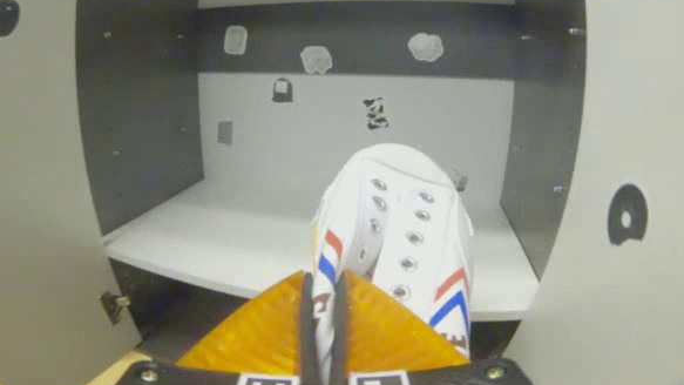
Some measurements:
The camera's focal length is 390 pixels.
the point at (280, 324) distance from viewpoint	11 cm.
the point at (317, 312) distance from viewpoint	12 cm.
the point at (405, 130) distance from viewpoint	56 cm.
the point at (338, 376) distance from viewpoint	8 cm.
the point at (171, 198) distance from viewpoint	57 cm.
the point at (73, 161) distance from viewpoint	34 cm.
